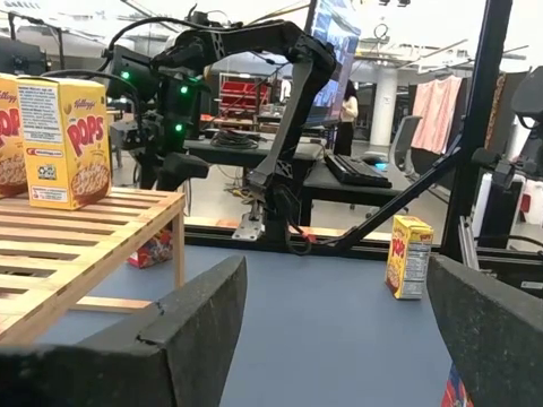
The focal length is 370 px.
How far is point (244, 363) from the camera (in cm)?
41.7
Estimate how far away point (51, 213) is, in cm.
34.5
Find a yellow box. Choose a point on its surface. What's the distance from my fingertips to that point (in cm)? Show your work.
Where the fingertips would meet: at (339, 271), depth ~ 11.0 cm
Yellow box: at (65, 123), depth ~ 33.4 cm
Ahead = object depth - fingertip depth = 33.4 - 11.0 = 22.4 cm
Right of the fingertips ~ -23.1 cm
Down from the fingertips ~ -9.6 cm
Straight-line distance = sqrt(ahead**2 + right**2 + down**2) = sqrt(22.4**2 + (-23.1)**2 + (-9.6)**2) = 33.6 cm
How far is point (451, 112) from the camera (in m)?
5.249
